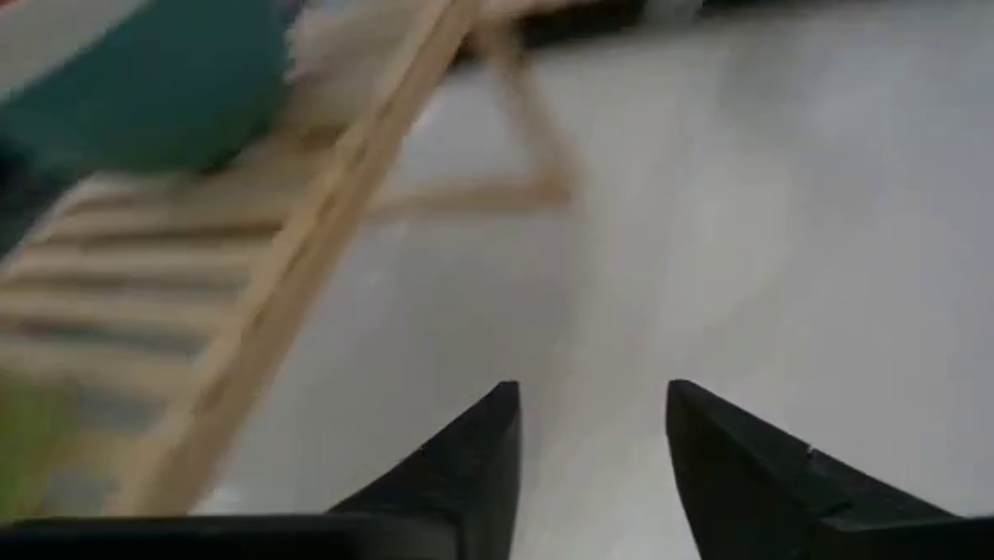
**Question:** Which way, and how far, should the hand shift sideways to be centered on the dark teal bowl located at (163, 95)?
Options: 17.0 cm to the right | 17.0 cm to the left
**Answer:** 17.0 cm to the left

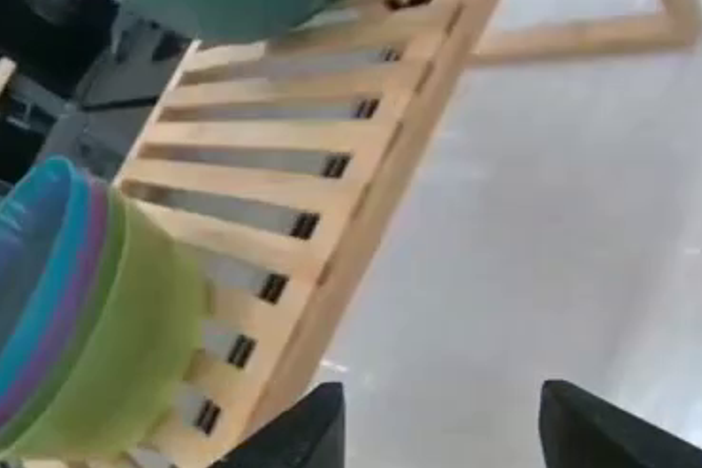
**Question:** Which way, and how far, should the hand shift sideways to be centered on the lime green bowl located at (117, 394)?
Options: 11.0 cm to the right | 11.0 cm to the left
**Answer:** 11.0 cm to the left

